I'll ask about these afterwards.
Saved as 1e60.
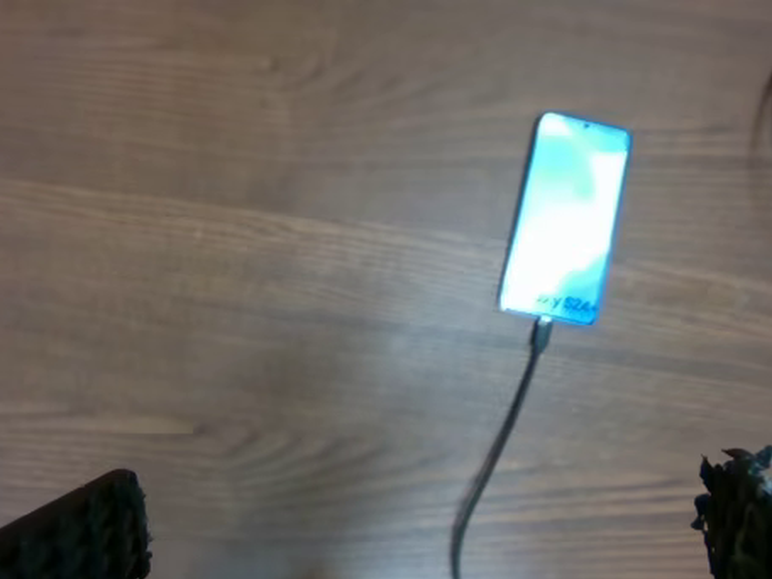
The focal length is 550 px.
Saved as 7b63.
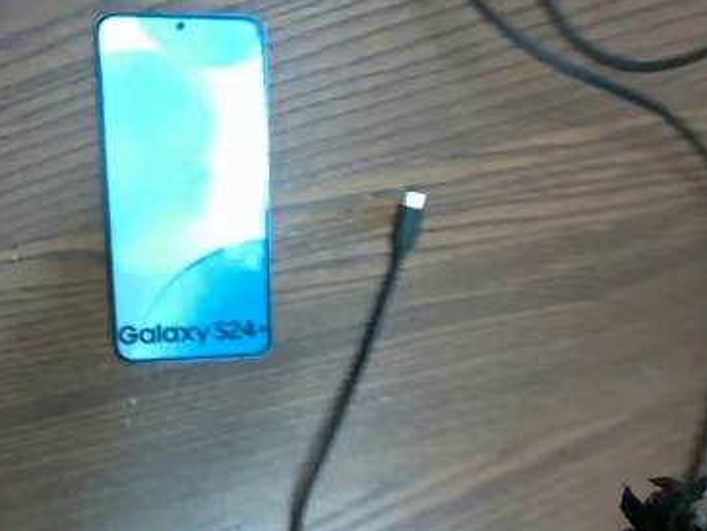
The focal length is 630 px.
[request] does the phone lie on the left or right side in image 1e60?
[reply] right
